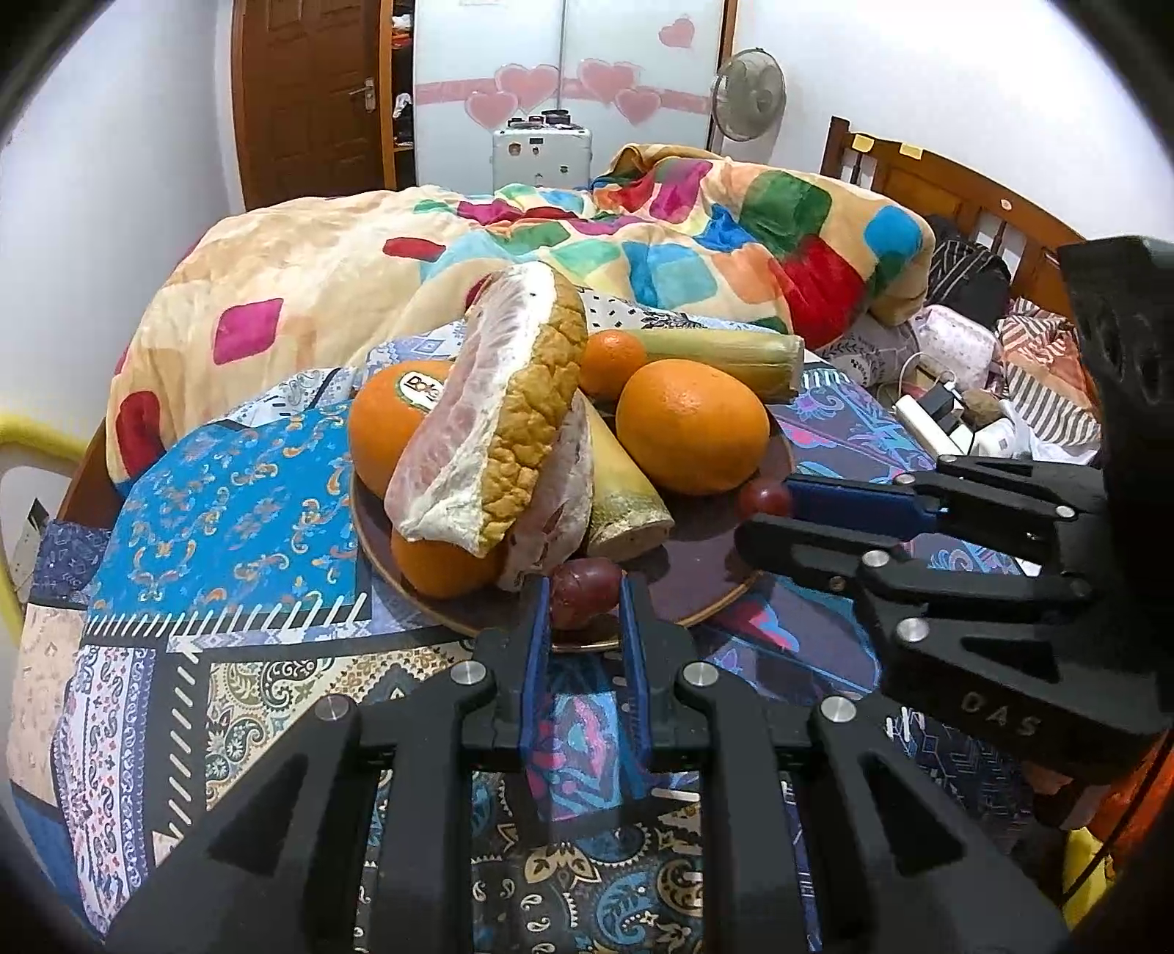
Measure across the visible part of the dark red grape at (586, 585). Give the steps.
Real span: about 2.0 cm
Opposite edges: (586, 558), (586, 625)
Apparent span = 625 - 558 = 67 px
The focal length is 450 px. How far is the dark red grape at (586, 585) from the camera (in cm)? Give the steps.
Depth = focal length * real span / apparent span = 450 * 2.0 / 67 = 13.4 cm
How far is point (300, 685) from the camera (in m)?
0.13
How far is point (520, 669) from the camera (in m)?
0.08
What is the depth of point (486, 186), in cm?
161.3
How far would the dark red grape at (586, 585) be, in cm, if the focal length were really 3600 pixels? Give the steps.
Depth = focal length * real span / apparent span = 3600 * 2.0 / 67 = 107.5 cm
